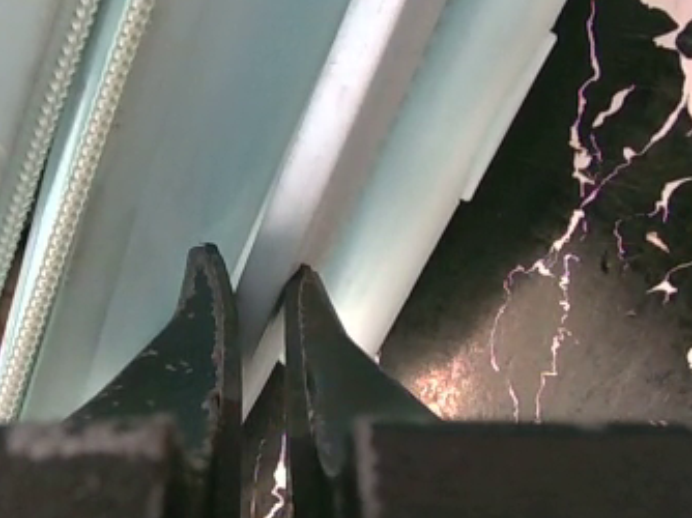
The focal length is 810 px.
### Please tell me the depth of the point at [1, 98] as seen from the camera. Give it in cm. A rough figure will do.
About 9 cm

### Quick one: depth of the point at [170, 125] in cm? A rough figure will do.
About 12 cm

### Which of these is closer to the viewer: the point at [380, 270] or the point at [195, 52]?
The point at [195, 52]

